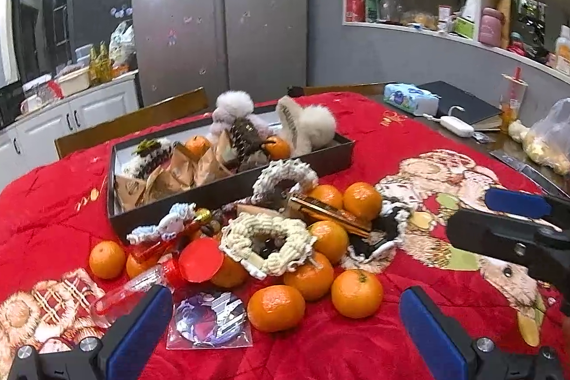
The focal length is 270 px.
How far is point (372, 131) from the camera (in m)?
0.48
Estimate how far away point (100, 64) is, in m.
1.18
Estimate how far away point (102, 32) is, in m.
1.24
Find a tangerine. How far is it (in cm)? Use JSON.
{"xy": [276, 308], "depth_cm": 16.8}
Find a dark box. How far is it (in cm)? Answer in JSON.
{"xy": [333, 159], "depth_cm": 34.3}
